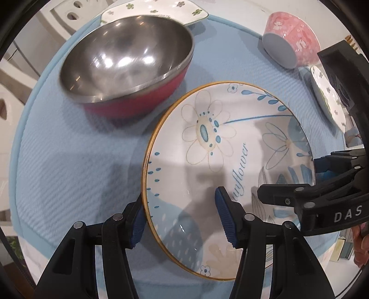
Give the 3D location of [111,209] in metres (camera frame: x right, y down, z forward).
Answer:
(-0.073, 0.056, 0.121)

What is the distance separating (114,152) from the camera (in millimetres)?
132

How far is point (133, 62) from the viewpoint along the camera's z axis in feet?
0.465

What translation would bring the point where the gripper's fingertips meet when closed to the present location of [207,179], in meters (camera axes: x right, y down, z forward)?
(0.023, -0.012, -0.003)

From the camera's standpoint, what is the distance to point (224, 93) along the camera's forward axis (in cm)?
11.9

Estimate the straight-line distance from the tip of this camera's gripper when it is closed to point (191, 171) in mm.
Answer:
23

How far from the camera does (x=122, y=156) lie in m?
0.133

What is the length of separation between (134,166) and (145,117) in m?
0.052

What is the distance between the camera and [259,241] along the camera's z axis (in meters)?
0.053

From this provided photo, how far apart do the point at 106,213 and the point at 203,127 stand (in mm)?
128

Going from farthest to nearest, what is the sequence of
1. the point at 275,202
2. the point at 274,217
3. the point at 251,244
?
the point at 274,217, the point at 275,202, the point at 251,244

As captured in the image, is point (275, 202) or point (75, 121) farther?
point (75, 121)

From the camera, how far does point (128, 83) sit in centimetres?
13.8

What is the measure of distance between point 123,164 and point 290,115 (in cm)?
19.8

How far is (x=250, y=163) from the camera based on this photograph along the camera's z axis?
5.47 inches

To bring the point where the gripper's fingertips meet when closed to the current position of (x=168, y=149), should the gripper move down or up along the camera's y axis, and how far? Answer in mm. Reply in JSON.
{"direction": "up", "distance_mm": 39}

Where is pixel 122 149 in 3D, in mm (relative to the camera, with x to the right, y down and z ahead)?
(-61, -5, 134)

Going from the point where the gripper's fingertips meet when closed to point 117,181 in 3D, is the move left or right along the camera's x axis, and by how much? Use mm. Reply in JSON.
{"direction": "left", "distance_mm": 65}

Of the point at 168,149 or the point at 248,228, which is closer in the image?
the point at 248,228

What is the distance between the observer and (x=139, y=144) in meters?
0.137

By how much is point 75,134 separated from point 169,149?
11.9cm

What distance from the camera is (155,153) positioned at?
0.338 ft

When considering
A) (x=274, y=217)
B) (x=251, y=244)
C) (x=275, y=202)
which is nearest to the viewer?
(x=251, y=244)

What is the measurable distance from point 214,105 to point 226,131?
0.096 ft

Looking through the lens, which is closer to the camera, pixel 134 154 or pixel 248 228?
pixel 248 228

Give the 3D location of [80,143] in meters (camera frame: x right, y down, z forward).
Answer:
(-0.116, -0.012, 0.128)

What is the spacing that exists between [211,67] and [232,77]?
0.107 ft
